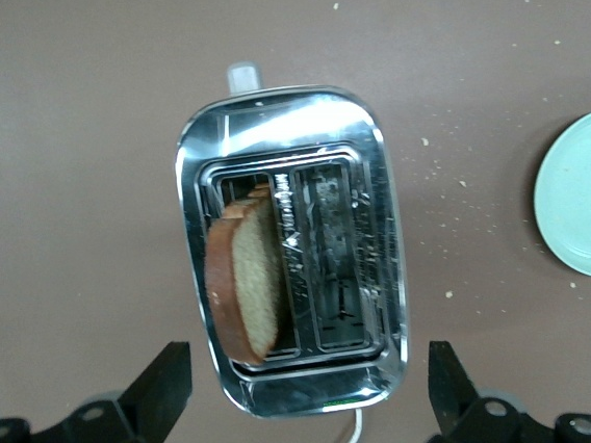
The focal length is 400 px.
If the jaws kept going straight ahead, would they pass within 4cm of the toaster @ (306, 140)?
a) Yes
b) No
b
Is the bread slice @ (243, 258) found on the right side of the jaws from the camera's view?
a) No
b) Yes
a
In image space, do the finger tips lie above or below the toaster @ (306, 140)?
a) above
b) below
b
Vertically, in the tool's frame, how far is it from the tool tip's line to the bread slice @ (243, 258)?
Up by 1.5cm
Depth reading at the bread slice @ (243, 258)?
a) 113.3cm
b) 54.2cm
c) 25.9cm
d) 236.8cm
c
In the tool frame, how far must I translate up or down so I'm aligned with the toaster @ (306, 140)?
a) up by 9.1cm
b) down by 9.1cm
a
